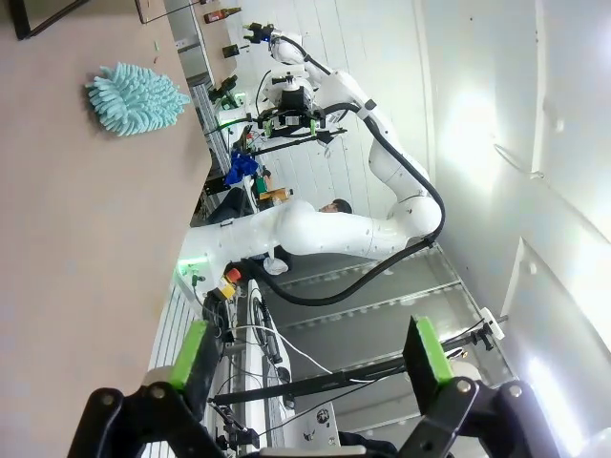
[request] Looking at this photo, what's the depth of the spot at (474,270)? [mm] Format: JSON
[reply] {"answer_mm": 3505}
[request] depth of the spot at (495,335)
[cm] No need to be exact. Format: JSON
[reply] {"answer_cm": 60}
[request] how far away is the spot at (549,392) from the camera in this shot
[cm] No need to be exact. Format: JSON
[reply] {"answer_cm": 216}
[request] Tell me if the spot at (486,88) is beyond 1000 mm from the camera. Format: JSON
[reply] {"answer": true}
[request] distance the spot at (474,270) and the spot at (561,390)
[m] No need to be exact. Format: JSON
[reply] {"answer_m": 1.72}
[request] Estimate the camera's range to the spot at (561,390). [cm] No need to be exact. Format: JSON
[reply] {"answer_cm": 204}
